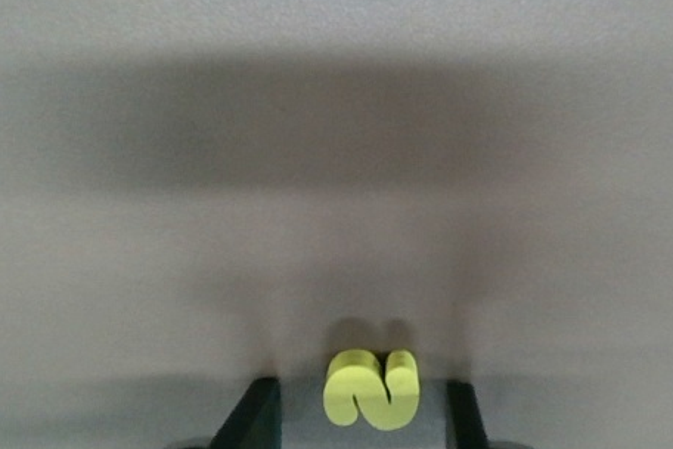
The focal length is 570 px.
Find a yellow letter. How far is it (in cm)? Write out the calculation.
Pixel: (356, 389)
Endpoints: (325, 388), (419, 391)
Size in pixels = √((419 − 325)² + (391 − 388)²) = 94 px
True size ≈ 2.4 cm
Depth = focal length × true size / size in pixels = 570 × 2.4 / 94 = 14.6 cm
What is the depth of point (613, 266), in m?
0.144
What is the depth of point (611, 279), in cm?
14.5
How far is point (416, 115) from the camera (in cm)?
13.0
